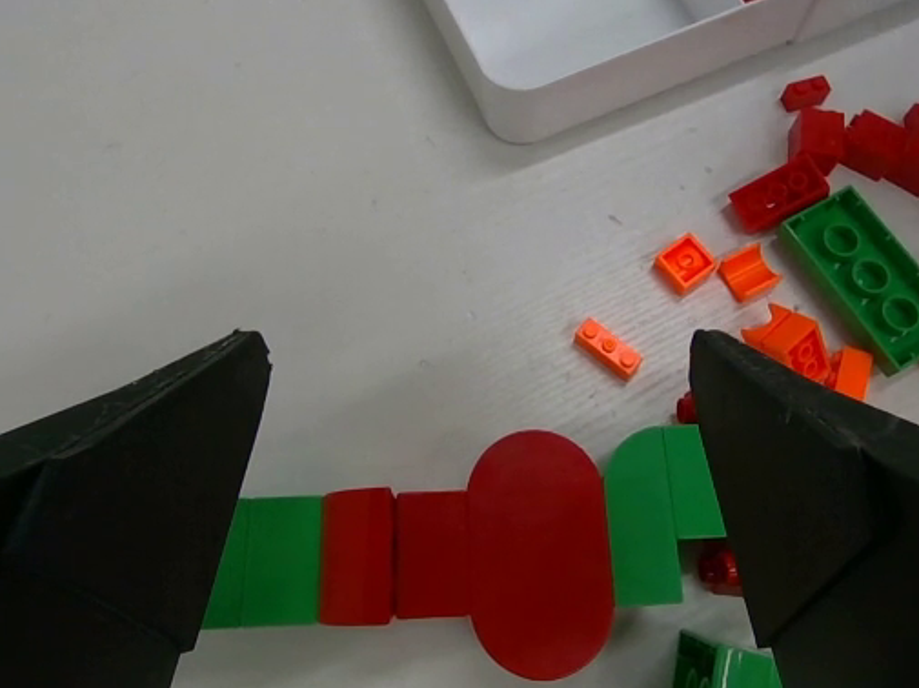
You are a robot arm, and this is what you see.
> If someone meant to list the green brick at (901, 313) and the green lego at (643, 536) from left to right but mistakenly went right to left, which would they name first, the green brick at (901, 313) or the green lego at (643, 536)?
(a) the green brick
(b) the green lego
(a)
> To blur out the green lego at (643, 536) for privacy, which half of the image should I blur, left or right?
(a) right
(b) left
(a)
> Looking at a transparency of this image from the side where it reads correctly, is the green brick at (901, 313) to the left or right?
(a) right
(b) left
(a)
